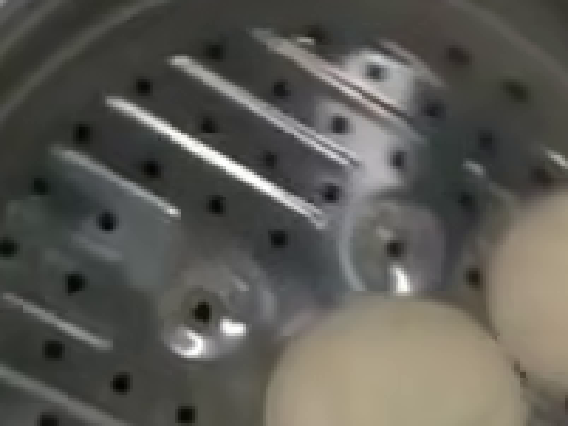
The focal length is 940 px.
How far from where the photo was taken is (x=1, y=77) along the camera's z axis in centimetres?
27.1

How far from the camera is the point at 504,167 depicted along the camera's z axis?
344mm

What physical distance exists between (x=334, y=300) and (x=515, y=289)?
6.3 cm

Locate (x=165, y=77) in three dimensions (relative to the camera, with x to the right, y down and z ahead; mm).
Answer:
(-39, -45, 321)

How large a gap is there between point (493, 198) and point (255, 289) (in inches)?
3.69

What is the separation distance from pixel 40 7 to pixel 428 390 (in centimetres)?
13.7

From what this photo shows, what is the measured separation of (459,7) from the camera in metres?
0.34

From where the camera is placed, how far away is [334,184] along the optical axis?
13.09 inches

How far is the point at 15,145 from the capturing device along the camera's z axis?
309mm

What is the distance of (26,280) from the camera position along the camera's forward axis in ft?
1.02

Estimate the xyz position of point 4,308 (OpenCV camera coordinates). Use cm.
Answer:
(-9.1, 3.2, 31.0)

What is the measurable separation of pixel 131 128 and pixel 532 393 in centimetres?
17.2

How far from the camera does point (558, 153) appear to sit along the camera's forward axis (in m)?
0.35

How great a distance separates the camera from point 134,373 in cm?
31.6

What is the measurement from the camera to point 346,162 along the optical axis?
334mm

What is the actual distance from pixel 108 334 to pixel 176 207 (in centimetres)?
4.8

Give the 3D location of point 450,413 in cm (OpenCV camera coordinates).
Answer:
(4.1, 4.9, 22.3)
